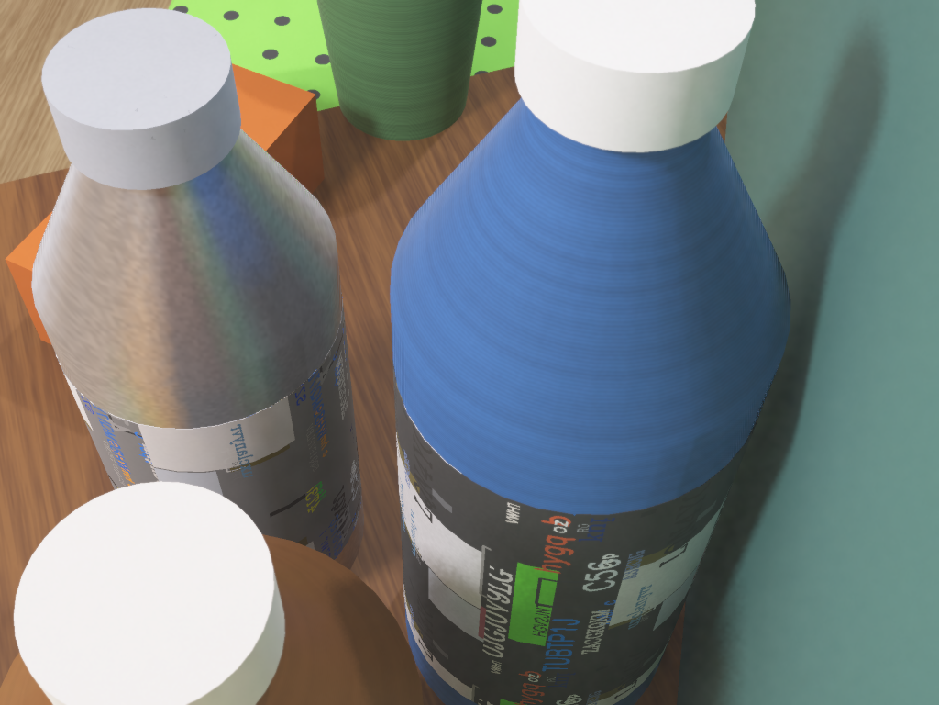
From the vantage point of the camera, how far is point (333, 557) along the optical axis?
0.951ft

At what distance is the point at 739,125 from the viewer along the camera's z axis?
0.367 metres

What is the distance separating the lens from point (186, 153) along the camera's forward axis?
18.8 centimetres

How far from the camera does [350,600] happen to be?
0.178 meters

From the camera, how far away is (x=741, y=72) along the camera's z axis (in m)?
0.389

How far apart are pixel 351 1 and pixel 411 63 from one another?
29 mm

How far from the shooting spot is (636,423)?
0.570 ft

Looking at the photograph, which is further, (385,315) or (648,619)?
(385,315)

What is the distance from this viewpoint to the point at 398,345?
192mm

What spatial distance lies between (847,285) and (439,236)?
0.062m

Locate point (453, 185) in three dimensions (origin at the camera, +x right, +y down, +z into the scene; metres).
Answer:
(-0.003, -0.026, 0.183)

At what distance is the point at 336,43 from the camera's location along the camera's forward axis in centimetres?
37.6

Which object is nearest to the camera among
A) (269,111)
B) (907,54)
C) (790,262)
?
(907,54)

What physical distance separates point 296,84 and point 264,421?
0.222m

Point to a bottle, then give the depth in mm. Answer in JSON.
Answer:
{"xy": [580, 357], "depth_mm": 169}

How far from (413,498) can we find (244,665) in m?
0.091

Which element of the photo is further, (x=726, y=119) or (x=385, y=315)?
(x=726, y=119)

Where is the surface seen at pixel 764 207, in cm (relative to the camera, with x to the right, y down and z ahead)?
(7.0, -3.4, 27.8)
